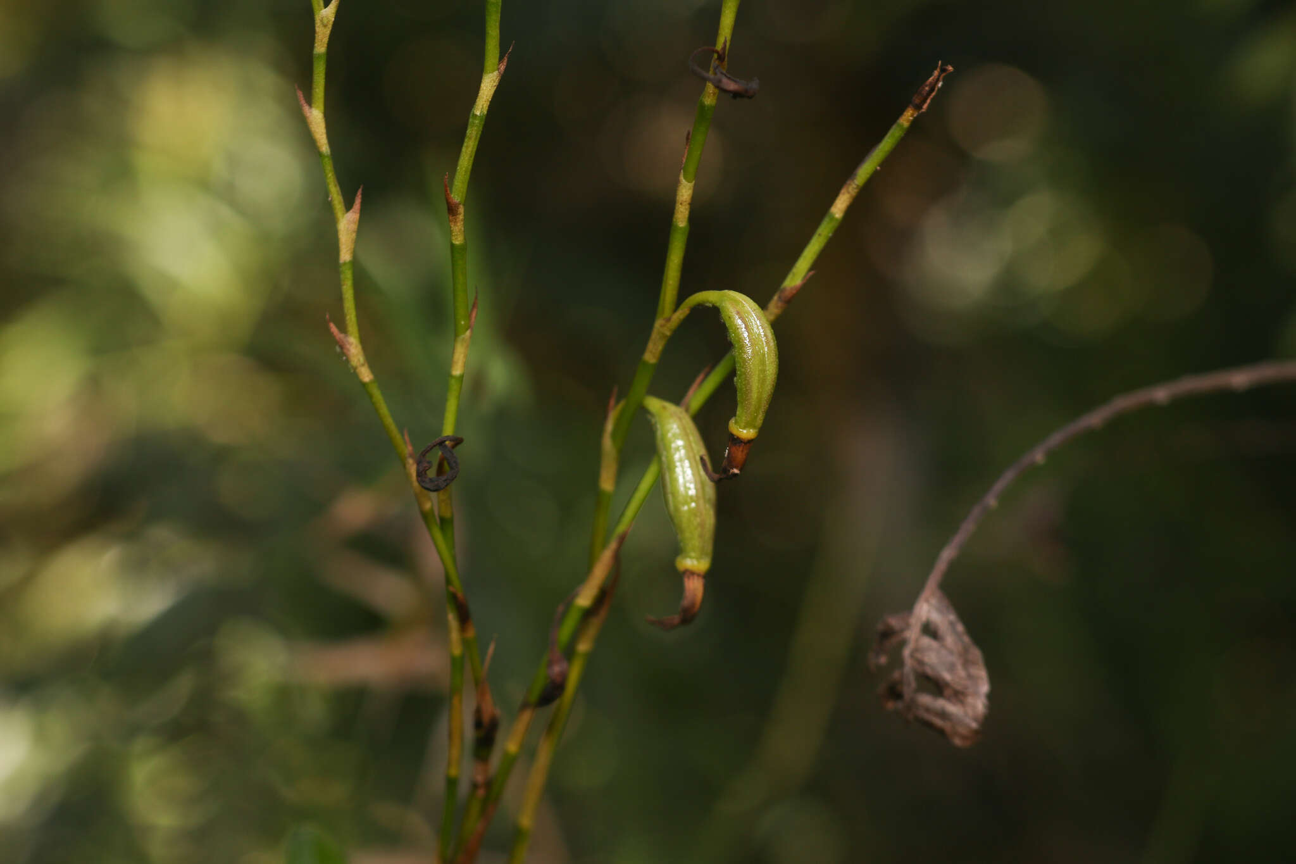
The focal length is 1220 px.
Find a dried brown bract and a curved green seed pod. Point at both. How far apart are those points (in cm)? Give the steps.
Dried brown bract: at (934, 670), depth ≈ 16.1 cm
Curved green seed pod: at (686, 500), depth ≈ 13.9 cm
Offset in the image plane ≈ 4.1 cm
Depth offset = 16.1 - 13.9 = 2.2 cm
Straight-line distance = sqrt(offset in the image plane^2 + depth offset^2) = sqrt(4.1^2 + 2.2^2) = 4.7 cm
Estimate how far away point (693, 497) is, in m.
0.139
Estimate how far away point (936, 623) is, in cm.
16.6
